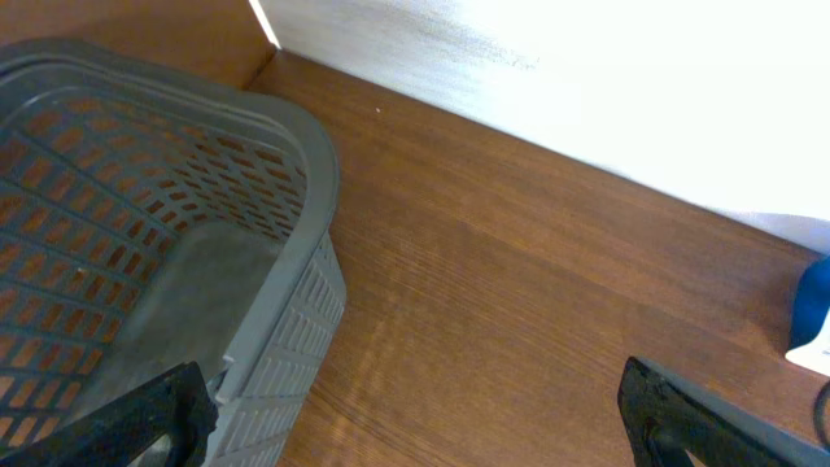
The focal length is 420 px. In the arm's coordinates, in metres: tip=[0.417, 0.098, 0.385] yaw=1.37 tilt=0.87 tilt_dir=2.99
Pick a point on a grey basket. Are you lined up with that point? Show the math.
Grey basket: pixel (169, 170)
Where the gripper would land if lowered straight down: (437, 409)
Offset right in the image ≈ -0.270 m
Offset up in the image ≈ 0.223 m
Image right, in the arm's axes = (cos(yaw), sin(yaw)) = (cos(1.37), sin(1.37)) = (0.199, 0.980)
Image up, in the arm's axes = (-sin(yaw), cos(yaw)) = (-0.980, 0.199)
Move = offset right · image right + offset up · image up = -0.270 · (0.199, 0.980) + 0.223 · (-0.980, 0.199) = (-0.272, -0.220) m
Target = tip + move = (0.417, 0.098) + (-0.272, -0.220) = (0.145, -0.122) m
Length of the move = √((-0.272)² + (-0.220)²) = 0.350 m
Lined up (within 0.02 m)? 0.350 ≥ 0.02, so no
